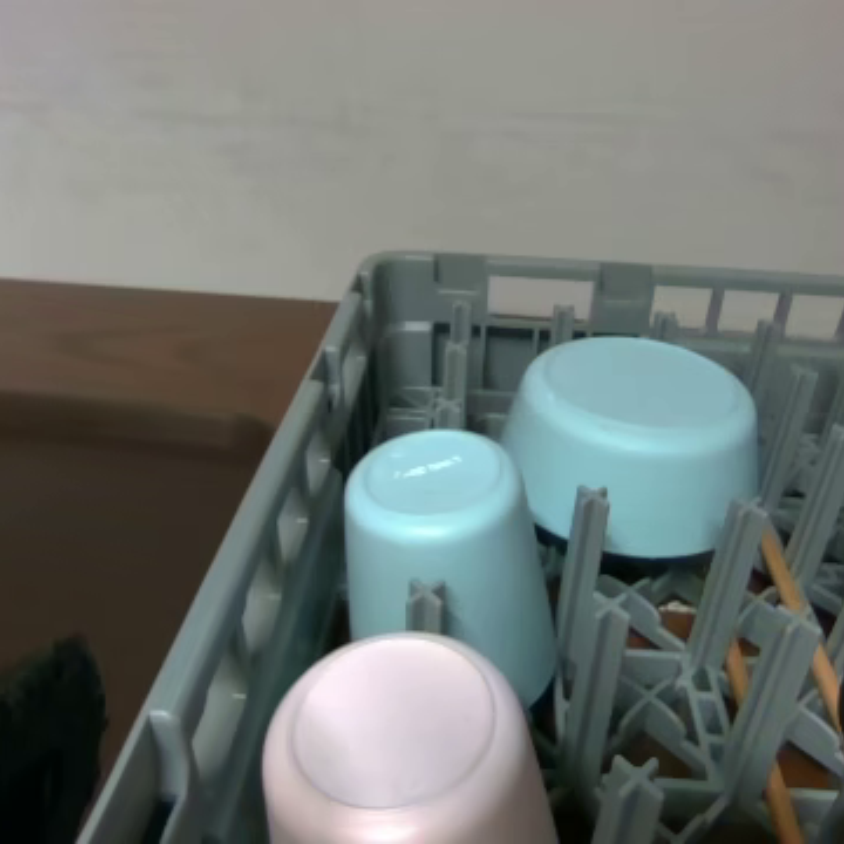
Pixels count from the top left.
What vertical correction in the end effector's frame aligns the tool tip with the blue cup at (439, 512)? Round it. Down: 2 inches.
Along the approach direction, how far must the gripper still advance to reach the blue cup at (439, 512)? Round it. 5 inches.
